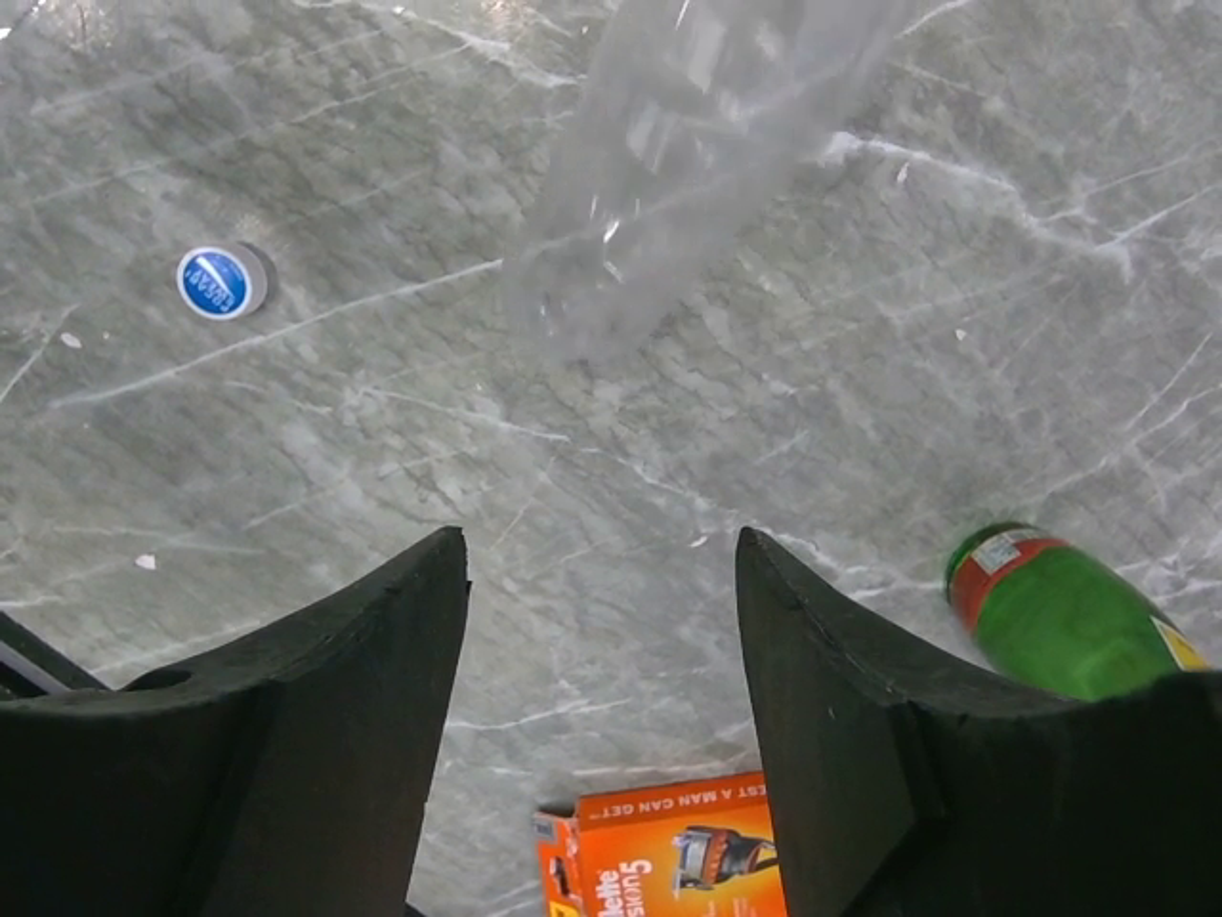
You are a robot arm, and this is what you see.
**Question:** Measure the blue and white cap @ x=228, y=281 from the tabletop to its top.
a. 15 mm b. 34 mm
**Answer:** a. 15 mm

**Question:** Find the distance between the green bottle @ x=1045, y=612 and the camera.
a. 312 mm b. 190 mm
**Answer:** a. 312 mm

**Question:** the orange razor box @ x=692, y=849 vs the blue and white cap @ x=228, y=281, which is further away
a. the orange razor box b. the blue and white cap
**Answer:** a. the orange razor box

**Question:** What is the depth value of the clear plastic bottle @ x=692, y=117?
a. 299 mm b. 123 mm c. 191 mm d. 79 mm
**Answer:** a. 299 mm

